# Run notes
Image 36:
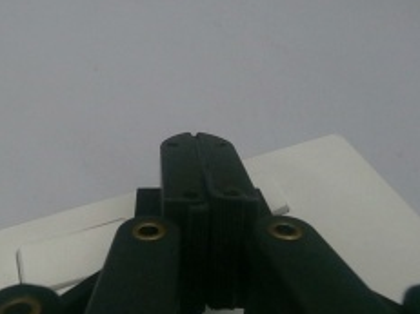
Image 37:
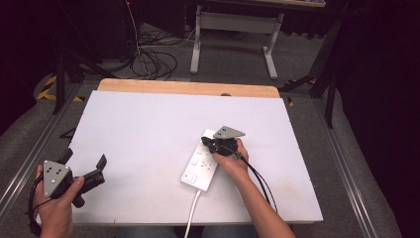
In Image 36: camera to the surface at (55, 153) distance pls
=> Approximately 153 mm
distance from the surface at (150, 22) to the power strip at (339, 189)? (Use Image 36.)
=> Approximately 154 mm
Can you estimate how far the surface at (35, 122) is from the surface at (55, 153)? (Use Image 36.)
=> Approximately 22 mm
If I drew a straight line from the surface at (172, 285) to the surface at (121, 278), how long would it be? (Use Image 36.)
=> Approximately 8 mm
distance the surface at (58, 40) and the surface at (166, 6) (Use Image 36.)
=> Approximately 73 mm
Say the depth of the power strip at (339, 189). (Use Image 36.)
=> Approximately 126 mm
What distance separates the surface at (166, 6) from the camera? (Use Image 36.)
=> Approximately 242 mm
